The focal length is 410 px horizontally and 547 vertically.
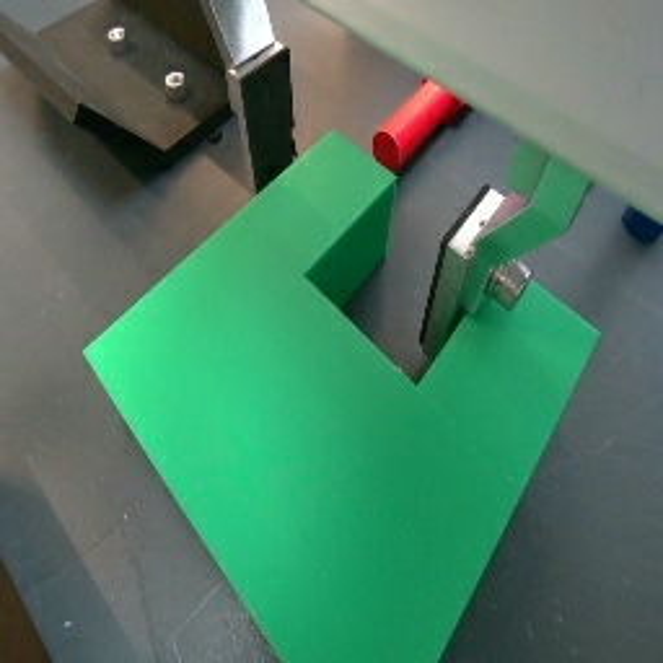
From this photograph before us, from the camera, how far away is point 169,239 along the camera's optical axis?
0.541 ft

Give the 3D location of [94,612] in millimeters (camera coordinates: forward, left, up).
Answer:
(107, 61, -56)

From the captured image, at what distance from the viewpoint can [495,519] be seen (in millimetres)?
89

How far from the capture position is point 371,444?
96 millimetres

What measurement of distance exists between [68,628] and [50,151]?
0.526 feet

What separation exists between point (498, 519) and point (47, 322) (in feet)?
0.510

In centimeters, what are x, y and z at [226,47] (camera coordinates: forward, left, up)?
(12.4, 3.0, 6.6)

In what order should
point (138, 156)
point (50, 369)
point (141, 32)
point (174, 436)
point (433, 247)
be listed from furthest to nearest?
point (141, 32), point (138, 156), point (433, 247), point (50, 369), point (174, 436)

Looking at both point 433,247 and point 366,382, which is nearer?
point 366,382

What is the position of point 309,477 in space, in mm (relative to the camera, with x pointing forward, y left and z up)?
(93, 3, -25)

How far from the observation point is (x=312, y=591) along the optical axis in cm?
8.3

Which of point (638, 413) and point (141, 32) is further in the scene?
point (141, 32)

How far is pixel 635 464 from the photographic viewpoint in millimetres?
124

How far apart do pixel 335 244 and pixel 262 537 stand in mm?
67

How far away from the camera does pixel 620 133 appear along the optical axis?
0.163 feet

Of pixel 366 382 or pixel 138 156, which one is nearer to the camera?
pixel 366 382

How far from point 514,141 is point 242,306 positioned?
0.152 metres

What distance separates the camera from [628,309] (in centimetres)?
15.0

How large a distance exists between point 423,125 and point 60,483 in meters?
0.168

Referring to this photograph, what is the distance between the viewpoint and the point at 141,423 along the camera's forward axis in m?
0.098

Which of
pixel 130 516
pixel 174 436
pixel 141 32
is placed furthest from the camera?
pixel 141 32

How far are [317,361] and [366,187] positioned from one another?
53 mm

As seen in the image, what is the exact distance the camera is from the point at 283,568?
0.277ft
